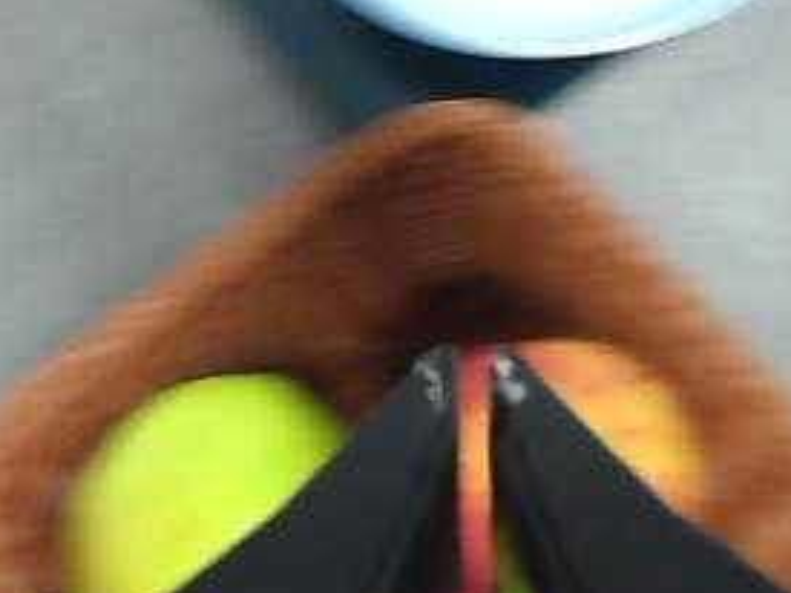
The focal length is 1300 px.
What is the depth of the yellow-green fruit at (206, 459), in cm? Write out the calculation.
True size ≈ 7.5 cm
Edge pixels: (67, 567), (302, 386)
Apparent size = √((302 - 67)² + (567 - 386)²) = 297 px
Depth = focal length · true size / apparent size = 1300 · 7.5 / 297 = 32.8 cm
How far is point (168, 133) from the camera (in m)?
0.466
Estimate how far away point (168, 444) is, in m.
0.332
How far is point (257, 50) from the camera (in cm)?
47.7
